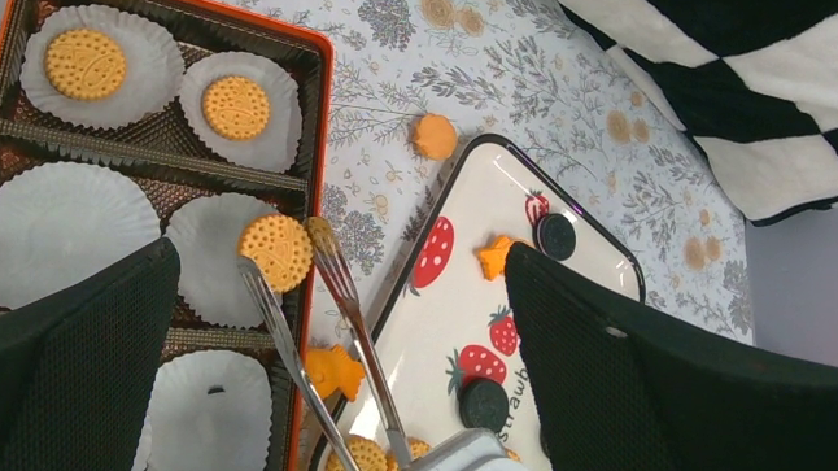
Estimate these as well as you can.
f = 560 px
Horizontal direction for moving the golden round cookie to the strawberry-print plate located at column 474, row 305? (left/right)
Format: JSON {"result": "right"}
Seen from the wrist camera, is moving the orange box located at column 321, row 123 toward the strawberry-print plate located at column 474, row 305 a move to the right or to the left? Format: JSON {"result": "right"}
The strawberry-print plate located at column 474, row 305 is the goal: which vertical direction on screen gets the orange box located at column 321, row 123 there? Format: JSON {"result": "down"}
